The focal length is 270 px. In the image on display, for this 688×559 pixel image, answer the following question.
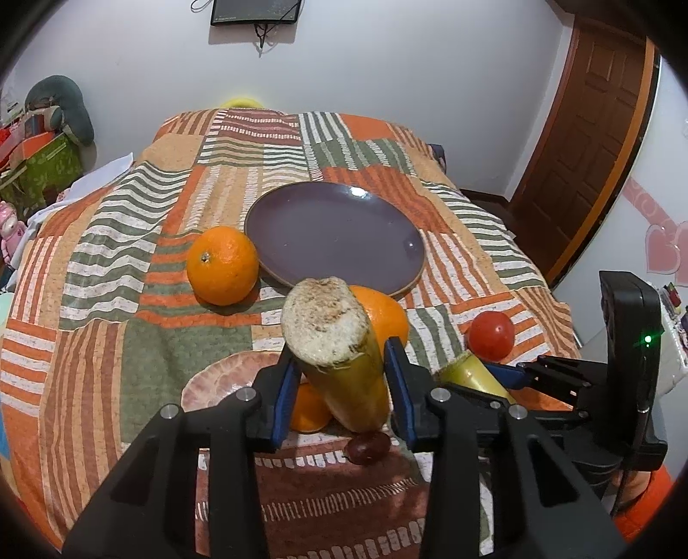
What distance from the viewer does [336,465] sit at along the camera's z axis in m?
0.13

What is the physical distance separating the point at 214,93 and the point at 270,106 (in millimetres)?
303

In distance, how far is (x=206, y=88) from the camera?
91.0 cm

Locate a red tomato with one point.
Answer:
(491, 335)

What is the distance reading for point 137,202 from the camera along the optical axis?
0.829 feet

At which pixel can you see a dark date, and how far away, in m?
(368, 447), 0.132 m

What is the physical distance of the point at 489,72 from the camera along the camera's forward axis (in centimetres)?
111.6

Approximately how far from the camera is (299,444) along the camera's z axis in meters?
0.14

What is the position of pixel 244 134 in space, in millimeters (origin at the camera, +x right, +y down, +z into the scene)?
(-206, -290, 453)

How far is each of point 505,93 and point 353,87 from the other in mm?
1101

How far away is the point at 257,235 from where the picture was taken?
24.8 cm

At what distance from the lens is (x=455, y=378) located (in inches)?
6.80

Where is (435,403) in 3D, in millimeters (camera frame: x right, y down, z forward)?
(27, 38, 70)

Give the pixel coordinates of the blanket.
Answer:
(108, 266)

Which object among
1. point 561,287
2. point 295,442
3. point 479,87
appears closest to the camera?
point 295,442

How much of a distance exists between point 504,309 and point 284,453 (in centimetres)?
27.4

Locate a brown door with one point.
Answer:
(589,121)

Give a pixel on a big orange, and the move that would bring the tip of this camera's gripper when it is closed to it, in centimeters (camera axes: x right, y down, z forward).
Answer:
[382, 318], offset (2.3, -1.0, 2.8)

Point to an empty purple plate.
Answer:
(335, 233)

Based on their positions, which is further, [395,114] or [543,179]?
[543,179]

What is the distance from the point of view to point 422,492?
11.3 centimetres

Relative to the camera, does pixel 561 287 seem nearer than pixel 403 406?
No

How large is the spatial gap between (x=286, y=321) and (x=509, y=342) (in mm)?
208
